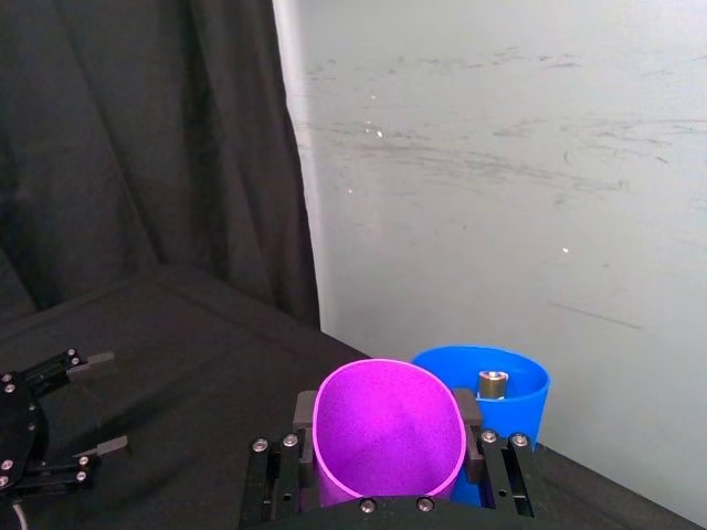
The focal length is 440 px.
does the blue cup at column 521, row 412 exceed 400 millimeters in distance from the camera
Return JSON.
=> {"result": false}
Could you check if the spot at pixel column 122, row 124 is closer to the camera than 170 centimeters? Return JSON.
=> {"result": true}
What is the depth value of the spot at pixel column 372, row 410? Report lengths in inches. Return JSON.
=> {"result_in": 6.6}
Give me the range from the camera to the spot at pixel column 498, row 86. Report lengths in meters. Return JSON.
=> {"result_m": 0.572}
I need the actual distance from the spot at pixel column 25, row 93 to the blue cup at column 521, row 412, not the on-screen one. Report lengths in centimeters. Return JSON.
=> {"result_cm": 73.1}
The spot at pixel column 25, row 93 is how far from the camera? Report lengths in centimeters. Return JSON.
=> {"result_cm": 59.7}
